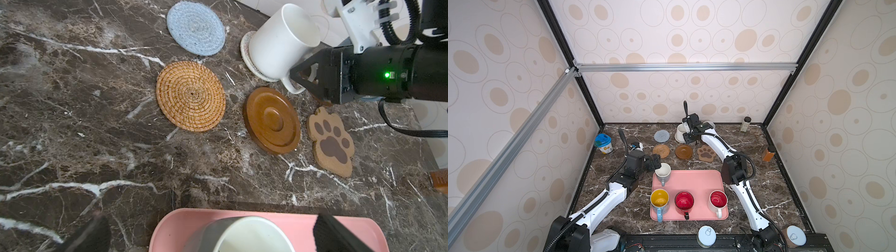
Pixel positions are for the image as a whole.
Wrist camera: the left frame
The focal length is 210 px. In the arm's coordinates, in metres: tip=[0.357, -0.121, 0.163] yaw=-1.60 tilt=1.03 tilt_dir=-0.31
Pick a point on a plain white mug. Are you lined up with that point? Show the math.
Plain white mug: pixel (280, 49)
Going straight down, the gripper lands at: (147, 230)
Error right in the picture ~ 0.158 m
Error up in the picture ~ 0.233 m
Picture right, in the arm's axes = (cos(yaw), sin(yaw)) = (cos(-1.60), sin(-1.60)) = (-0.029, -1.000)
Picture up, in the arm's axes = (-sin(yaw), cos(yaw)) = (1.000, -0.029)
Move = error right * picture right + error up * picture up = 0.158 * (-0.029, -1.000) + 0.233 * (1.000, -0.029) = (0.228, -0.165) m
New position = tip + move = (0.357, -0.121) + (0.228, -0.165) = (0.585, -0.286) m
Distance to move = sqrt(0.228**2 + (-0.165)**2) = 0.281 m
Lined up (within 0.02 m)? 0.281 >= 0.02, so no
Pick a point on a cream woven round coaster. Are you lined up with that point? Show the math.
Cream woven round coaster: pixel (246, 52)
Going straight down, the gripper lands at: (147, 230)
Error right in the picture ~ 0.138 m
Error up in the picture ~ 0.269 m
Picture right, in the arm's axes = (cos(yaw), sin(yaw)) = (cos(-1.60), sin(-1.60)) = (-0.029, -1.000)
Picture up, in the arm's axes = (-sin(yaw), cos(yaw)) = (1.000, -0.029)
Move = error right * picture right + error up * picture up = 0.138 * (-0.029, -1.000) + 0.269 * (1.000, -0.029) = (0.265, -0.146) m
New position = tip + move = (0.357, -0.121) + (0.265, -0.146) = (0.622, -0.267) m
Distance to move = sqrt(0.265**2 + (-0.146)**2) = 0.303 m
Lined up (within 0.02 m)? 0.303 >= 0.02, so no
